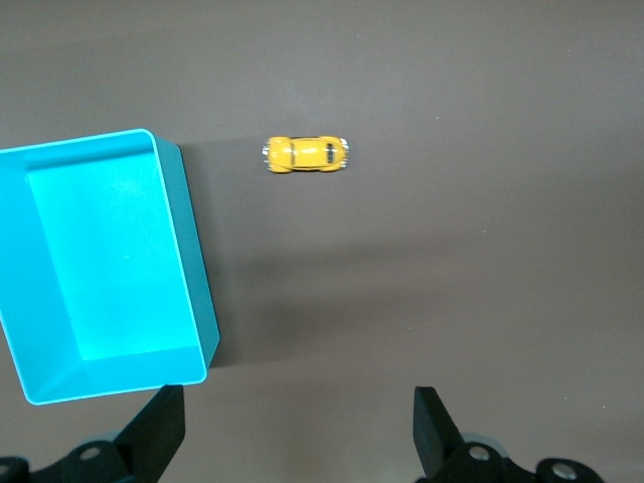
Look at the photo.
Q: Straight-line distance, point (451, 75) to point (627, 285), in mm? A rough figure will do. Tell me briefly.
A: The estimated distance from point (627, 285) to point (451, 75) is 405 mm.
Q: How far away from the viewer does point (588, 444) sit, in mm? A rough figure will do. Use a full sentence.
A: From where the picture was taken, point (588, 444) is about 628 mm away.
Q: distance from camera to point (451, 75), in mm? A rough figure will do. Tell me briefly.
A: Point (451, 75) sits 519 mm from the camera.
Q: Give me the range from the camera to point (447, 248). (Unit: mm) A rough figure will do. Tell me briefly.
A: Point (447, 248) is at a depth of 565 mm.
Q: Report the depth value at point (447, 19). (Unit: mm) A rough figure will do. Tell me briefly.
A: By my estimate, point (447, 19) is 505 mm from the camera.
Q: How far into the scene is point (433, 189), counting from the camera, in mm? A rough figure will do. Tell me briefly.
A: Point (433, 189) has a depth from the camera of 549 mm.
